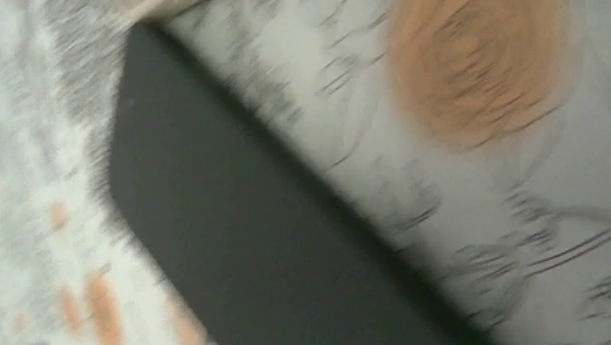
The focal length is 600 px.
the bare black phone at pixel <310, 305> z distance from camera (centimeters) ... 14.1
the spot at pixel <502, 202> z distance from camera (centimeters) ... 10.6
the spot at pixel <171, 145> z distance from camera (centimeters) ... 17.7
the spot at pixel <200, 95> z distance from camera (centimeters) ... 16.1
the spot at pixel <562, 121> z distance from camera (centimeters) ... 9.5
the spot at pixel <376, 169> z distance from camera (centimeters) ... 12.7
